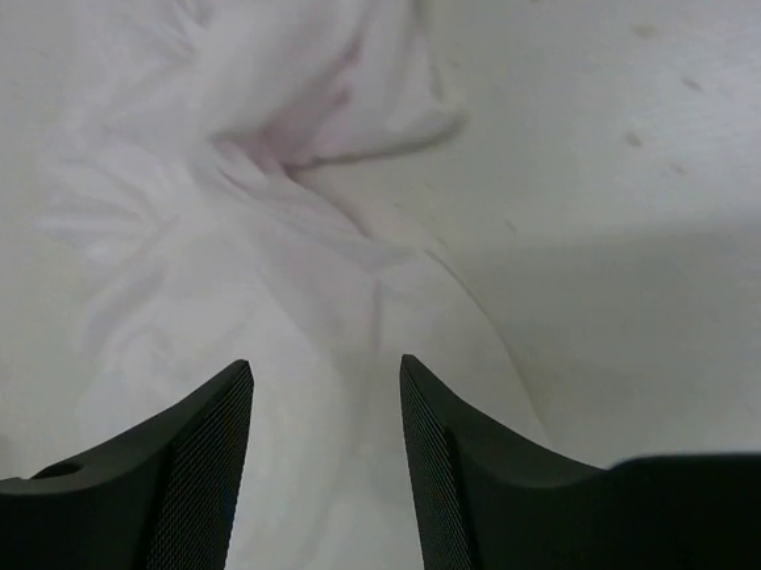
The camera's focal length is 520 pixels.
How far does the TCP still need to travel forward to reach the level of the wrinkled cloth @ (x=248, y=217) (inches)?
3.9 inches

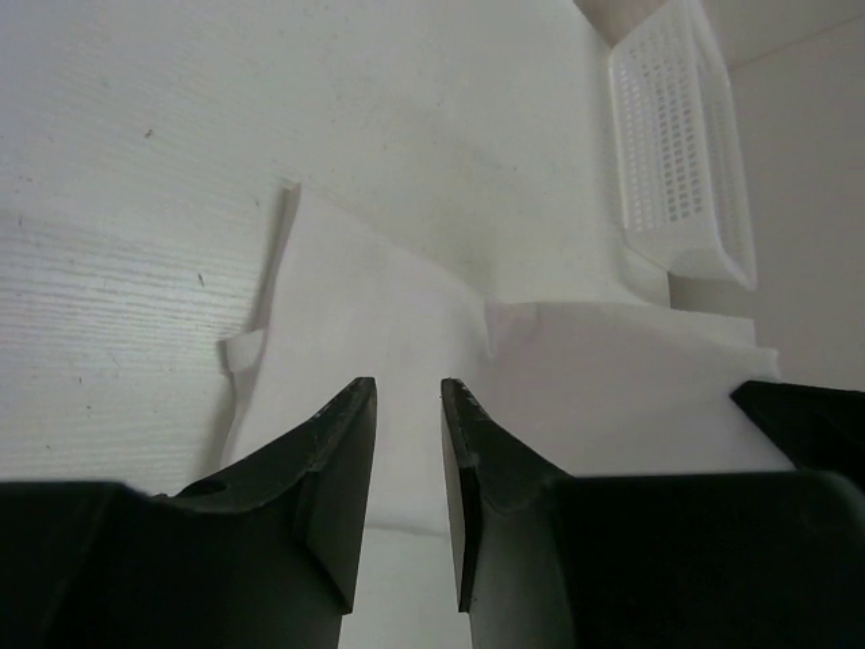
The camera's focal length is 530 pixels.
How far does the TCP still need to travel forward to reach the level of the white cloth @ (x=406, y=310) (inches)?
5.4 inches

